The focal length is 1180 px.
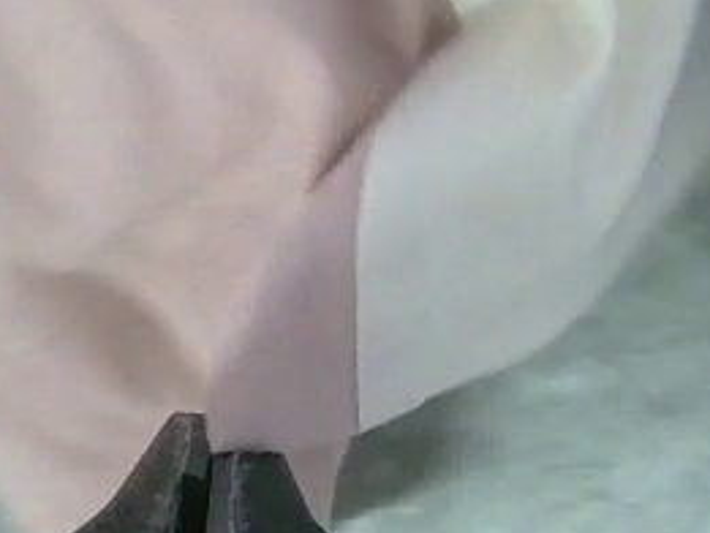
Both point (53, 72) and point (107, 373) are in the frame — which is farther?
point (107, 373)

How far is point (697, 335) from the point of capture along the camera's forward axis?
18.6 cm

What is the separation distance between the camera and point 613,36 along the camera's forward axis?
13.9 centimetres

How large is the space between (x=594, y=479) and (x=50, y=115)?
0.343 feet

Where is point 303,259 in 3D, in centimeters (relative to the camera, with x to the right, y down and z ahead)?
(-0.7, -0.1, 14.5)

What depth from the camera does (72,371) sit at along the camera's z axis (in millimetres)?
192

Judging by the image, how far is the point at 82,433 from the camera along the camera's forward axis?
196 mm

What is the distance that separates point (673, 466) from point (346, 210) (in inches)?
3.12

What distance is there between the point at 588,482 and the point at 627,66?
8.1 centimetres

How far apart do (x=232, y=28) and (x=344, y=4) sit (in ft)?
0.050

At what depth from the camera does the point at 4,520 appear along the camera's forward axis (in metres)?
0.250

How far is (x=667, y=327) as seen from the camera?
18.7 centimetres

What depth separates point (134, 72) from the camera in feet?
0.541

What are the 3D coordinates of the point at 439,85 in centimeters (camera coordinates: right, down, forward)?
(1.0, -2.2, 14.7)

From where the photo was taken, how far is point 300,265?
0.475 ft

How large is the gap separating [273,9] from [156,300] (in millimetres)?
52

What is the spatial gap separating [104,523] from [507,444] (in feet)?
0.354

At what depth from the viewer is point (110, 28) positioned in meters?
0.163

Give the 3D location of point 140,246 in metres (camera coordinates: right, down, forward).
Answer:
(-0.033, -0.003, 0.178)
